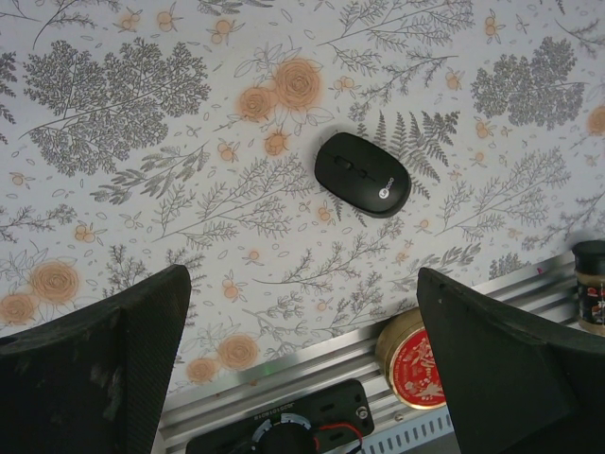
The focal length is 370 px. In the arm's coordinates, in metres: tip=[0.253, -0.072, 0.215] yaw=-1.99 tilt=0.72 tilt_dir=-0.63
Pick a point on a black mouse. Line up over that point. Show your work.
Black mouse: pixel (354, 167)
Where the gripper would land: (265, 210)
Gap right in the picture ≈ 0.079 m
Gap up in the picture ≈ 0.039 m
Picture right, in the arm's axes = (cos(yaw), sin(yaw)) = (cos(-1.99), sin(-1.99)) = (-0.407, -0.913)
Picture up, in the arm's axes = (-sin(yaw), cos(yaw)) = (0.913, -0.407)
Move = gap right × picture right + gap up × picture up = 0.079 × (-0.407, -0.913) + 0.039 × (0.913, -0.407) = (0.003, -0.088) m
Target = tip + move = (0.253, -0.072) + (0.003, -0.088) = (0.256, -0.160) m
Length of the move = √(0.003² + (-0.088)²) = 0.088 m
Lined up already (within 0.02 m)? 0.088 ≥ 0.02, so no
